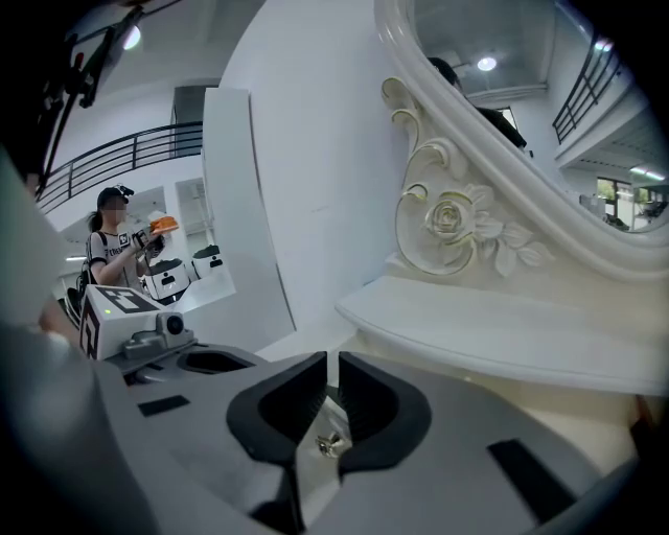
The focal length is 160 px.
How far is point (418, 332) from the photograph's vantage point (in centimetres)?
13.7

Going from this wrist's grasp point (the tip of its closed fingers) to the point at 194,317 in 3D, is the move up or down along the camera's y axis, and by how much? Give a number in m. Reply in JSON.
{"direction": "down", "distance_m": 0.203}

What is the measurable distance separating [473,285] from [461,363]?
4.63 inches

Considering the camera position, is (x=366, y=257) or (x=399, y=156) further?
(x=366, y=257)

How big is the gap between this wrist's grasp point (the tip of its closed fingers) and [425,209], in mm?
199

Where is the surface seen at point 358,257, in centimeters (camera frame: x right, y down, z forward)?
(5.0, -2.7, 33.8)

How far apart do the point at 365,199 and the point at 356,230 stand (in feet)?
0.215

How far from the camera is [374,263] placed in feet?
1.007

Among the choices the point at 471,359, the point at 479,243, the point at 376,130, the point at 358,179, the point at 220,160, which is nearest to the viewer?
the point at 471,359

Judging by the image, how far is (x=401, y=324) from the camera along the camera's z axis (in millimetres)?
154

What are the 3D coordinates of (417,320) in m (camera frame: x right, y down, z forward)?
(0.088, 0.054, 0.154)

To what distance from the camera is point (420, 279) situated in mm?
219

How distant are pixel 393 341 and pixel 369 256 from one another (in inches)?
7.83

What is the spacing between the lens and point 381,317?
0.173 metres

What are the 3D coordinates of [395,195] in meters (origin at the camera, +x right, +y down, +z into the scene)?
(0.099, -0.121, 0.234)

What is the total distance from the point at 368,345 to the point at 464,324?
0.116m

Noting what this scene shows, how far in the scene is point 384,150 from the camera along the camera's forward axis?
21.3 cm

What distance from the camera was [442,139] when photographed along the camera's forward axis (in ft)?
0.444

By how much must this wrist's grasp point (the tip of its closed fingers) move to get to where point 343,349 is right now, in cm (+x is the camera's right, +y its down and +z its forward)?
(1.7, 4.6, 7.9)

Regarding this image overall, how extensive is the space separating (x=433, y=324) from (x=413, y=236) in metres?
0.124

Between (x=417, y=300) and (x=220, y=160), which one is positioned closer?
(x=417, y=300)

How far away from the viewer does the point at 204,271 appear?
1556 millimetres

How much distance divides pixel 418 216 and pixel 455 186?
0.061 m

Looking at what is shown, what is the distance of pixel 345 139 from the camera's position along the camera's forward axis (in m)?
0.261

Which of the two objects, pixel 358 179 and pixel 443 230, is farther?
pixel 358 179

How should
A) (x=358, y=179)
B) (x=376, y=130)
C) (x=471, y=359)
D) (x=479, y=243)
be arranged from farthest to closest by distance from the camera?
1. (x=358, y=179)
2. (x=376, y=130)
3. (x=479, y=243)
4. (x=471, y=359)

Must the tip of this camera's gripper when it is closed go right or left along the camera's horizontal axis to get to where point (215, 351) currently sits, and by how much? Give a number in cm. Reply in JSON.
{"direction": "left", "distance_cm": 9.8}
